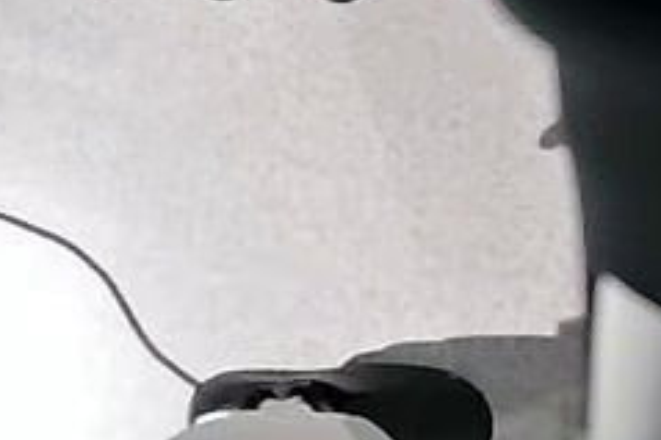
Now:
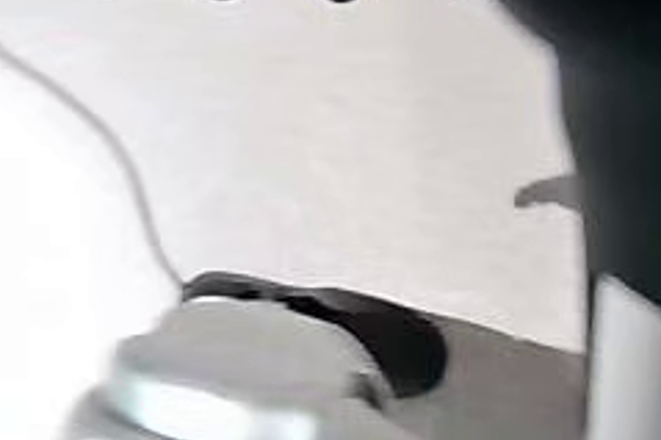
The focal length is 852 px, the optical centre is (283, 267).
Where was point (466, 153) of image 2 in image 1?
[457, 183]
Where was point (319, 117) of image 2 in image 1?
[291, 184]
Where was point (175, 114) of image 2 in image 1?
[140, 219]
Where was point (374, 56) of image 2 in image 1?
[334, 106]
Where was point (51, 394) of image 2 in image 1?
out of view
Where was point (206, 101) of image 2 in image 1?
[168, 196]
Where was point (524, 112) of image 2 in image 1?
[509, 124]
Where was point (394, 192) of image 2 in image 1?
[390, 244]
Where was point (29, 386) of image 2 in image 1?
out of view
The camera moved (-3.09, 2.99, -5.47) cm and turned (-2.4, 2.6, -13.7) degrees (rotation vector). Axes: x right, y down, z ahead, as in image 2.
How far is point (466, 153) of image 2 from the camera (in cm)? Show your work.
Same point in image 1: (457, 183)
Lens distortion: small
With the camera's turn undone = (457, 183) rotated by (2.4, -2.6, 13.7) degrees = (437, 187)
Shift in y = 187 - 153 = 34 px
Pixels from centre = 187 - 267 = -80 px
Depth = (focal length · move down - pixels from centre · move ahead) / shift = (852 · 2.99 - (-80) · (-5.47)) / 34 = (2547.48 - 437.6) / 34 = 2109.88 / 34 = 62.1 cm
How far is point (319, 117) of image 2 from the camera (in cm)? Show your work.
Same point in image 1: (291, 184)
Lens distortion: small
With the camera's turn undone = (291, 184) rotated by (2.4, -2.6, 13.7) degrees = (276, 148)
Shift in x = 276 - 319 = -43 px
Pixels from centre = 276 - 283 = -7 px
Depth = (focal length · move right - pixels from centre · move ahead) / shift = (852 · (-3.09) - (-7) · (-5.47)) / (-43) = (-2632.68 - 38.29) / (-43) = -2670.97 / (-43) = 62.1 cm
